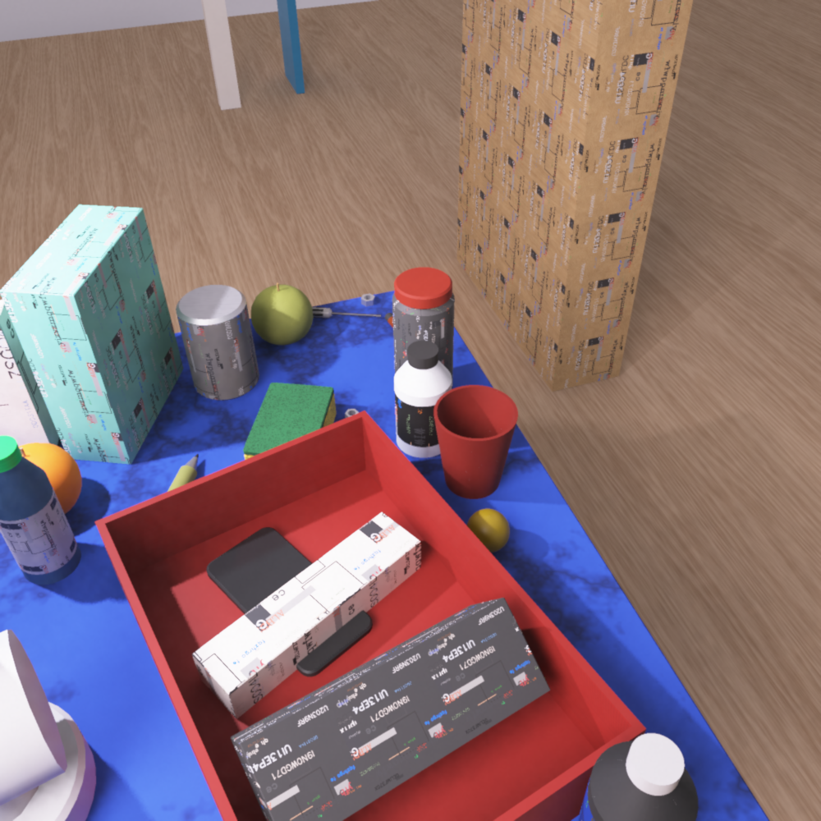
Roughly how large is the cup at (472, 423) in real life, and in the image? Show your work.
Actual span ≈ 10.8 cm
Edges: (453, 493), (483, 386)
Apparent span = sqrt((483 - 453)^2 + (493 - 386)^2) = 111 px
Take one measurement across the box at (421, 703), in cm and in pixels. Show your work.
Actual span ≈ 20.9 cm
Edges: (255, 795), (528, 645)
Apparent span = sqrt((528 - 255)^2 + (795 - 645)^2) = 311 px
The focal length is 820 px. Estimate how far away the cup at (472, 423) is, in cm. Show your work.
Depth = focal length * actual span / apparent span = 820 * 10.8 / 111 = 79.8 cm
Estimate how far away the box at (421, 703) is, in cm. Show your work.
Depth = focal length * actual span / apparent span = 820 * 20.9 / 311 = 55.1 cm
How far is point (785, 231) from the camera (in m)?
2.696
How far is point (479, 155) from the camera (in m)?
2.219
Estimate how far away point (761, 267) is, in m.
2.535
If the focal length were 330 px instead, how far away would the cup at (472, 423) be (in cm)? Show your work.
Depth = focal length * actual span / apparent span = 330 * 10.8 / 111 = 32.1 cm
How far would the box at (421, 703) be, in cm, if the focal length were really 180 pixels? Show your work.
Depth = focal length * actual span / apparent span = 180 * 20.9 / 311 = 12.1 cm
